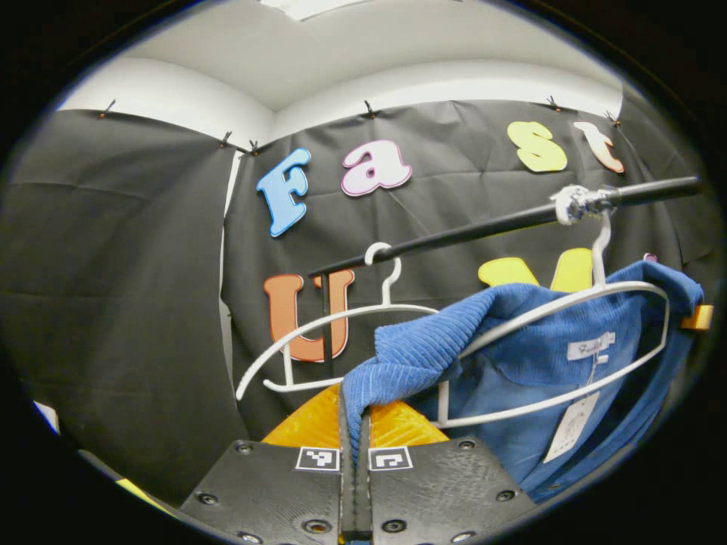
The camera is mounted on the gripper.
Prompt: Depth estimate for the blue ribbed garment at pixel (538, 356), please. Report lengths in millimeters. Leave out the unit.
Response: 131

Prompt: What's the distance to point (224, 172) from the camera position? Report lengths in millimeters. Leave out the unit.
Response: 784

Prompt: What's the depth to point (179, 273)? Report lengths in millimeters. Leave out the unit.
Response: 601

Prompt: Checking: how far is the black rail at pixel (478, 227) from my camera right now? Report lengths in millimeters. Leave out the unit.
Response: 196

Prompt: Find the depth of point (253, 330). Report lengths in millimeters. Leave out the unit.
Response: 715

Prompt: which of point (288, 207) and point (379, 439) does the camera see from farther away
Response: point (288, 207)

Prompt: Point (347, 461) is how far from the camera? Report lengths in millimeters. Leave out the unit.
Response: 60

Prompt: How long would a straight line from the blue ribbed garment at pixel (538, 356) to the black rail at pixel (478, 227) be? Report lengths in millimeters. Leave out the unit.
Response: 133

